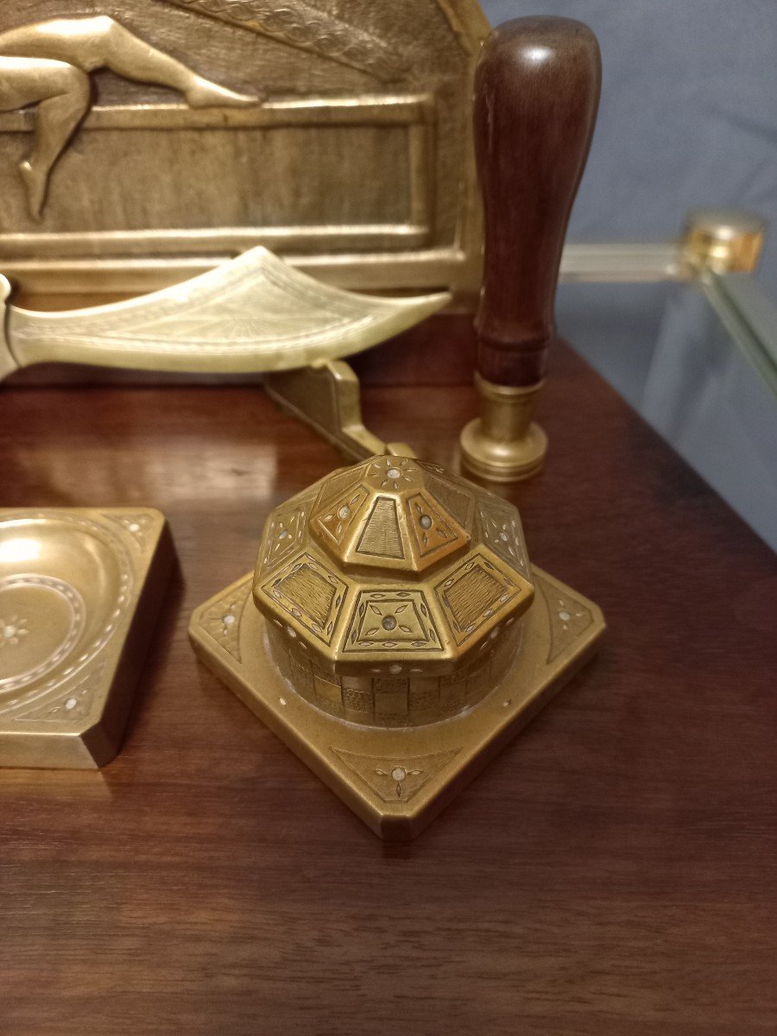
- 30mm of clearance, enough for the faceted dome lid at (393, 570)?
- No
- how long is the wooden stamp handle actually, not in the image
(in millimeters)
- About 94mm
